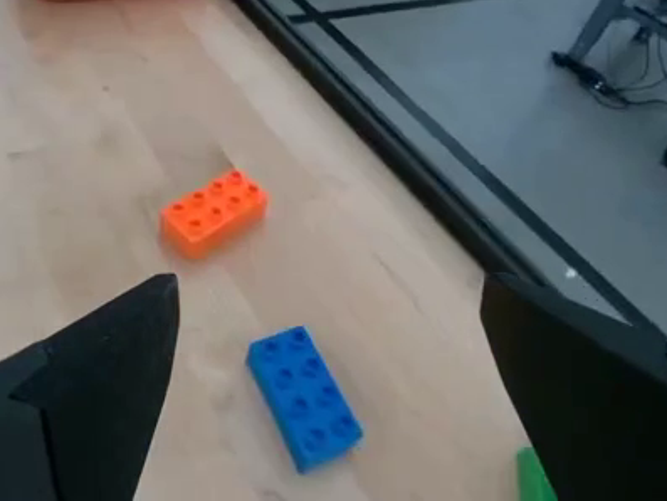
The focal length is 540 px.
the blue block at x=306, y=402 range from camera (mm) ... 257
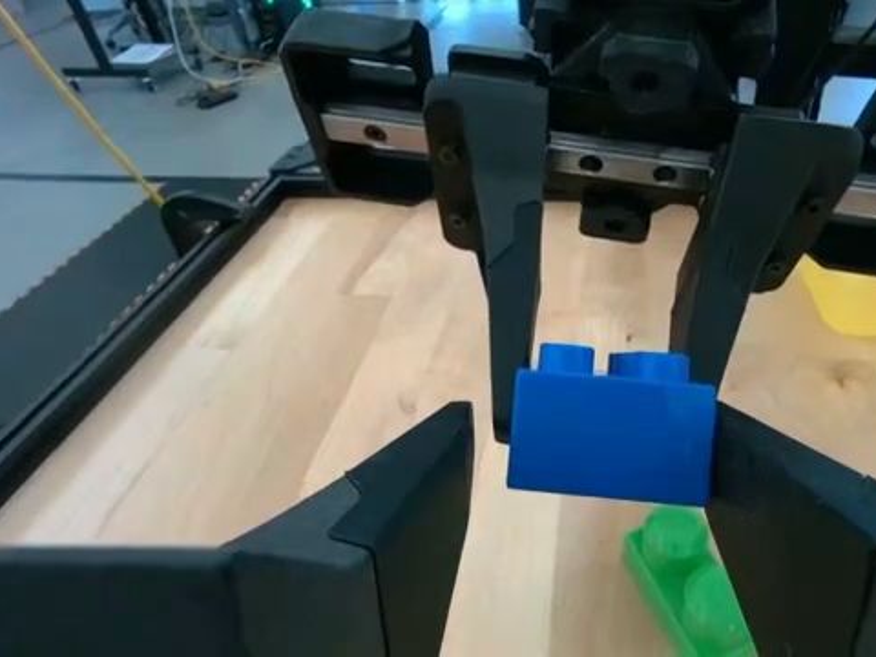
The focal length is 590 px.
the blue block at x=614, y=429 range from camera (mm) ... 97
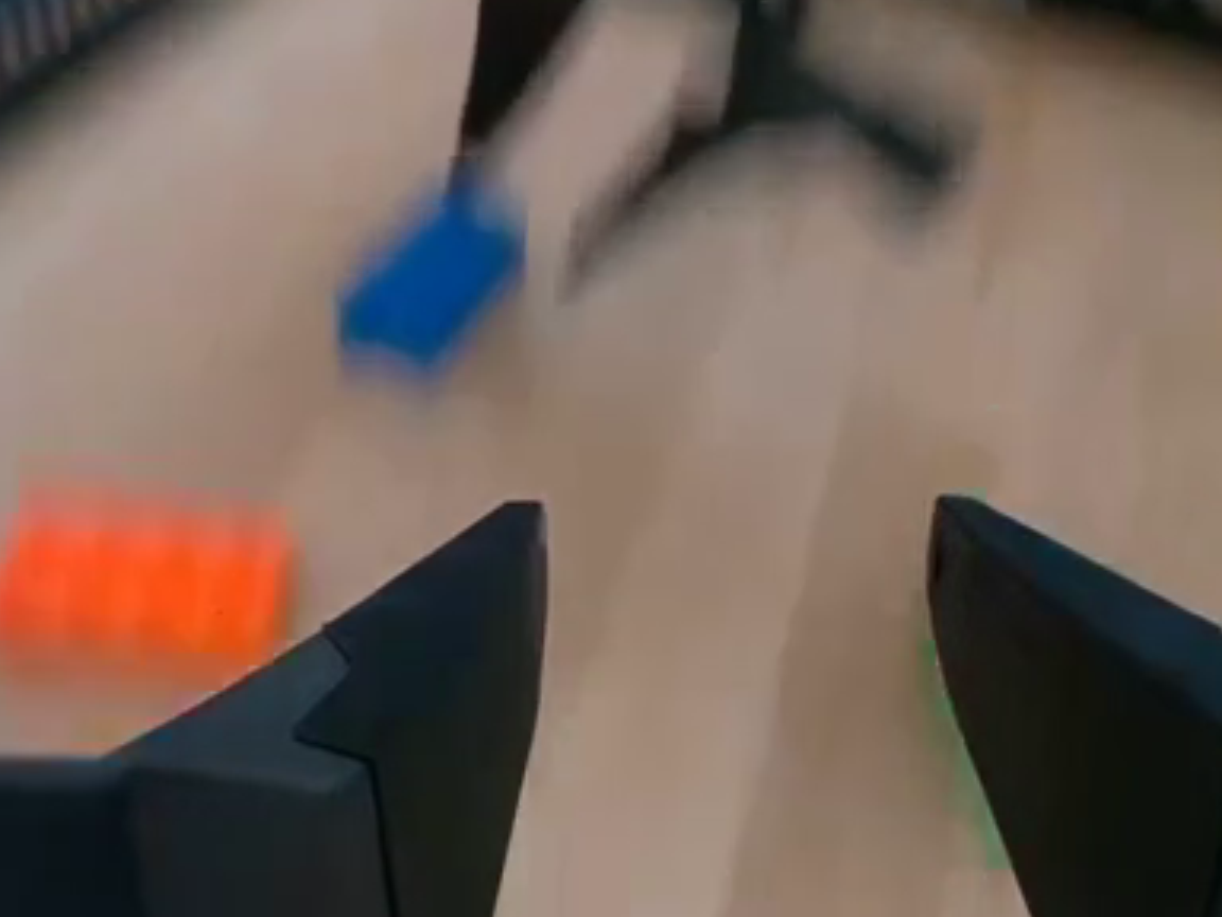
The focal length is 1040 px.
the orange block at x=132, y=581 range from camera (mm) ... 232
